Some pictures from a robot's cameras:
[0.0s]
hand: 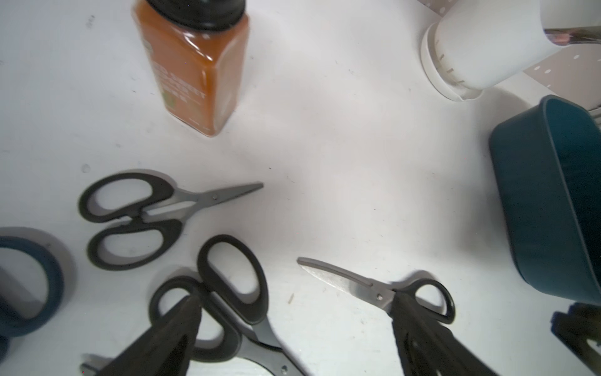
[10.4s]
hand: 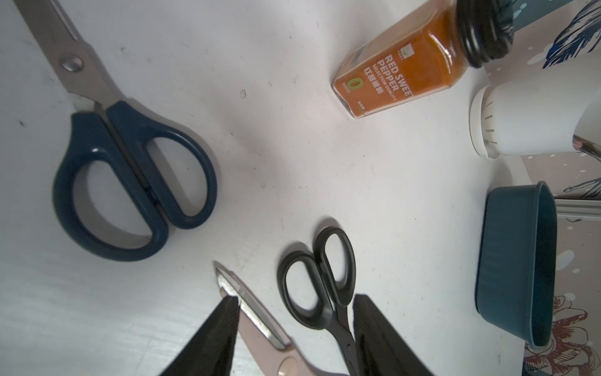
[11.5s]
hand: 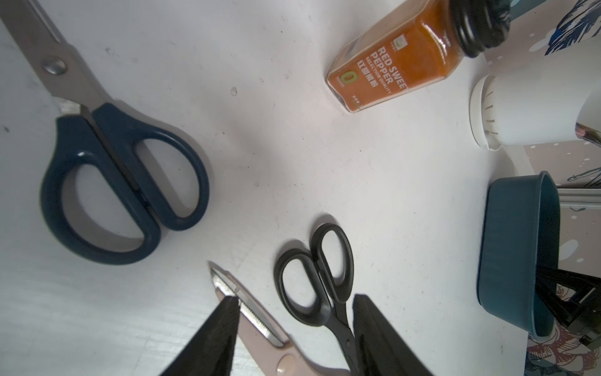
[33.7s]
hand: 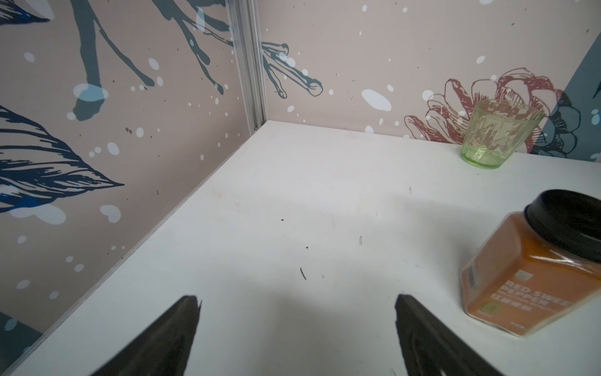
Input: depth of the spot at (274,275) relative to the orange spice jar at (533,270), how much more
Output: Roughly 8.3 cm.
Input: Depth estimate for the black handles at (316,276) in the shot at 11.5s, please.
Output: 16.7 cm, roughly.
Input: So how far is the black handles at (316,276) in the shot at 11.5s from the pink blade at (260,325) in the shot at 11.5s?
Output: Best guess: 5.2 cm.
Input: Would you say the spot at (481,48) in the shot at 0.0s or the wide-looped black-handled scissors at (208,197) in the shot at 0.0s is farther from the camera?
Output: Looks like the spot at (481,48) in the shot at 0.0s.
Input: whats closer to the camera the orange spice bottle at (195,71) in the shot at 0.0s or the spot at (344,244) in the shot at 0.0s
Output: Pretty sure it's the orange spice bottle at (195,71) in the shot at 0.0s.
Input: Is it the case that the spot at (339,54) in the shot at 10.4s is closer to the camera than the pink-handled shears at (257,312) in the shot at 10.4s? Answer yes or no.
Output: No
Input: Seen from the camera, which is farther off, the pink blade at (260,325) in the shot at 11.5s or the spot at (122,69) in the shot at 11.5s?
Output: The pink blade at (260,325) in the shot at 11.5s is the more distant one.
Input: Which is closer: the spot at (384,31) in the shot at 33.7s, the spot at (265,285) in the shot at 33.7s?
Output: The spot at (265,285) in the shot at 33.7s is in front.
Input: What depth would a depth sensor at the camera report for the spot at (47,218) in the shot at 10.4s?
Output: 9.5 cm.
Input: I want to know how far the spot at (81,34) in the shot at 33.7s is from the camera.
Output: Roughly 21.4 cm from the viewpoint.
